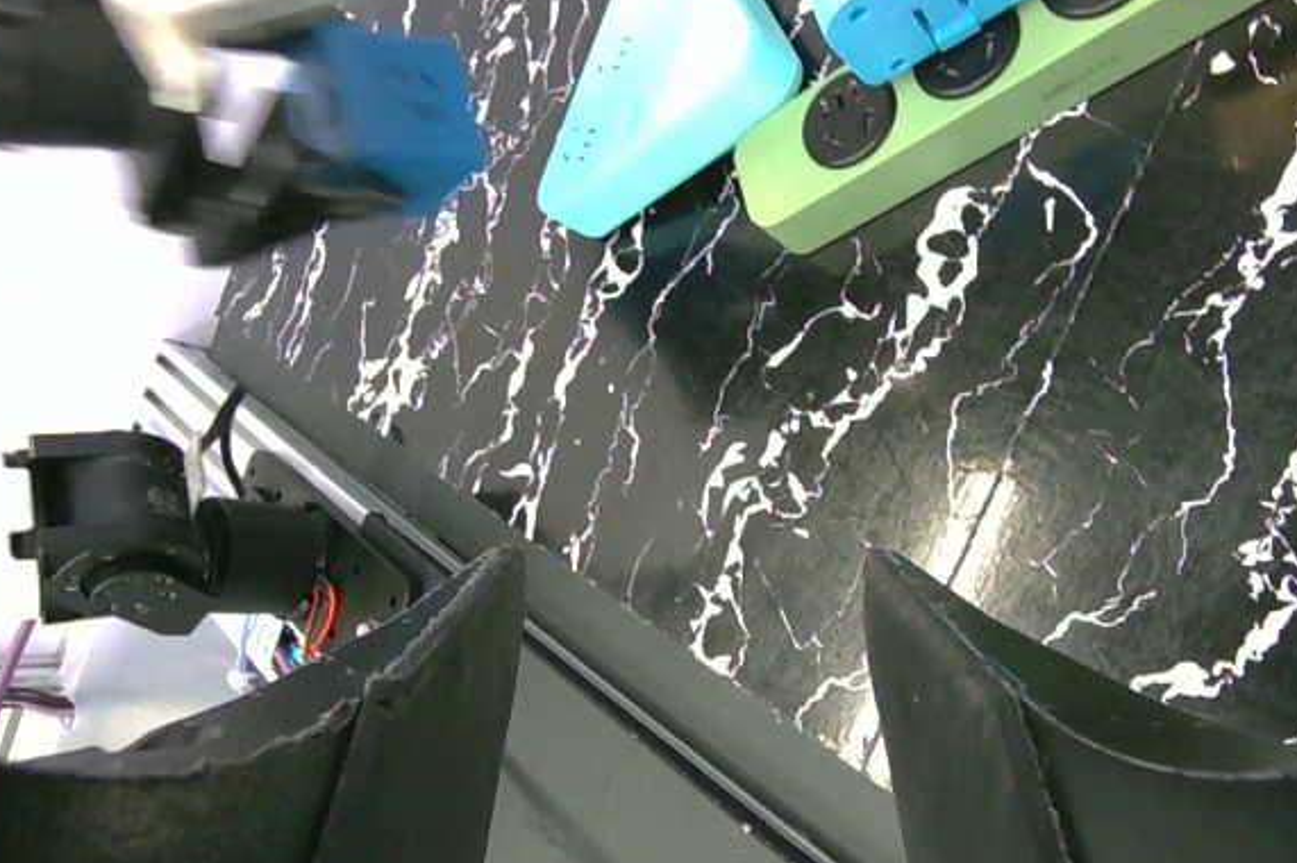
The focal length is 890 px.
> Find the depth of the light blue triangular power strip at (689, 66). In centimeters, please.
From the lens, the light blue triangular power strip at (689, 66) is about 34.5 centimeters away.
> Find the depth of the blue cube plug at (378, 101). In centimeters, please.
From the lens, the blue cube plug at (378, 101) is about 34.3 centimeters away.
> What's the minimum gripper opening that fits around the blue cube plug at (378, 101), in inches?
The width of the blue cube plug at (378, 101) is 3.3 inches.
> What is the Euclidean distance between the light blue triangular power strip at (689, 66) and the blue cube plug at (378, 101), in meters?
Measured in 3D, the distance from the light blue triangular power strip at (689, 66) to the blue cube plug at (378, 101) is 0.122 meters.
